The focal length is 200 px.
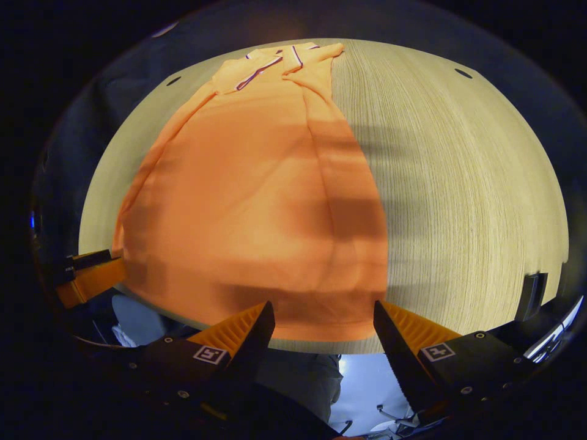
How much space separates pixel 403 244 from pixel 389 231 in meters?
0.019

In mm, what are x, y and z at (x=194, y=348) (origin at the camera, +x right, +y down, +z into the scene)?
(-54, 72, 69)

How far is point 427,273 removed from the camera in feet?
0.442

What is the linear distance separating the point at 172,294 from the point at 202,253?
7.3 centimetres

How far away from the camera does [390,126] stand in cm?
17.8

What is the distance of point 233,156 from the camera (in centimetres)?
19.3

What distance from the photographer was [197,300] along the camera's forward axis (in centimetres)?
16.5

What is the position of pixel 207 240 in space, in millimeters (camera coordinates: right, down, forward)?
(-84, 22, 177)

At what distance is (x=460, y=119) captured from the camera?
0.554ft

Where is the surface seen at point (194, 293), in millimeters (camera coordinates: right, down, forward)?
(-103, 82, 167)

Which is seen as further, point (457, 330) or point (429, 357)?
point (457, 330)

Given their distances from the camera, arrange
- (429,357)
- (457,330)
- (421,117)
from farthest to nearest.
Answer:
(421,117) → (457,330) → (429,357)

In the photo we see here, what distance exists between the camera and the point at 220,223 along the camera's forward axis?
17.8 centimetres

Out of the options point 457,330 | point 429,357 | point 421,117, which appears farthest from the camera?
point 421,117

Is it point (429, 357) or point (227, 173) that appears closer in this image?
point (429, 357)

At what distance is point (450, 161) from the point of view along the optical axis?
0.156 metres

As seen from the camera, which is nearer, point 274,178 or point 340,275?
point 340,275

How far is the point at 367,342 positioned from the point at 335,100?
30.8 centimetres

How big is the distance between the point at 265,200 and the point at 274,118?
0.376 ft

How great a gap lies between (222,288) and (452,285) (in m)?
0.213

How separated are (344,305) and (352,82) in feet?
1.045

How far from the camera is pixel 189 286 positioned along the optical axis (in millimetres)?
170

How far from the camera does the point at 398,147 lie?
6.68 inches
